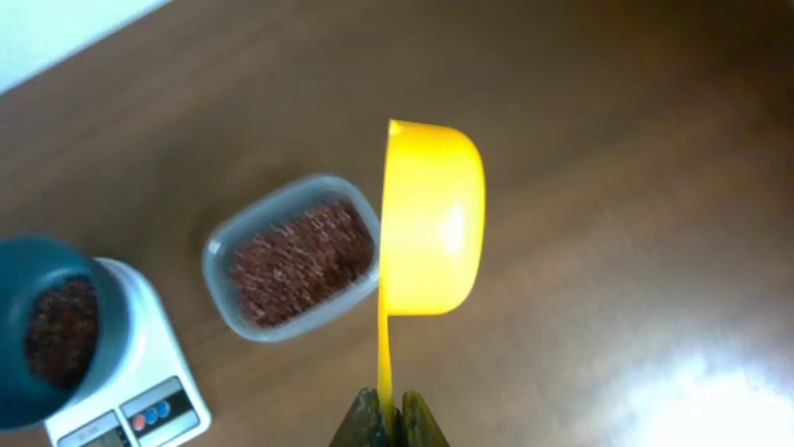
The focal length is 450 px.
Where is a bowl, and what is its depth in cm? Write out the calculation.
Location: (312, 191)
Endpoints: (264, 198), (326, 321)
Size in pixels = √((326 − 264)² + (321 − 198)²) = 138 px
True size ≈ 12.6 cm
Depth = focal length × true size ÷ size in pixels = 450 × 12.6 ÷ 138 = 41.1 cm
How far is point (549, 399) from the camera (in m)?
0.42
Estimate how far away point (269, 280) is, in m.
0.42
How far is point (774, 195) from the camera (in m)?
0.43
